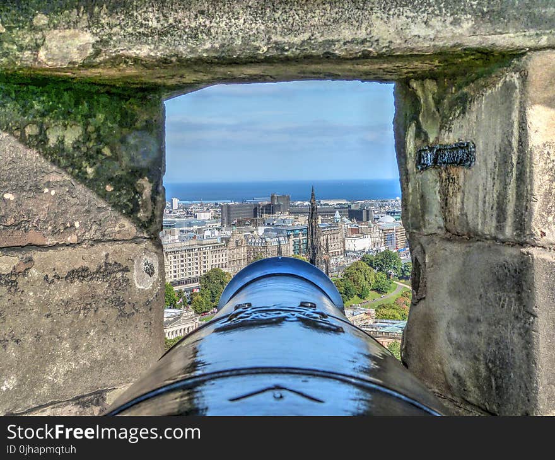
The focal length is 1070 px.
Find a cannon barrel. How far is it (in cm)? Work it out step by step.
Position in the image: (279, 355)
Opposite edges: (110, 408), (392, 355)
Apparent span = sqrt((392 - 110)^2 + (408 - 355)^2) = 287 px
True span ≈ 42.0 cm
Distance from the camera = focal length * true span / apparent span = 1070 * 42.0 / 287 = 156.6 cm
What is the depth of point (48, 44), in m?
1.617
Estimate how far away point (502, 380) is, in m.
1.625
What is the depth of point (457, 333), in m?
1.646
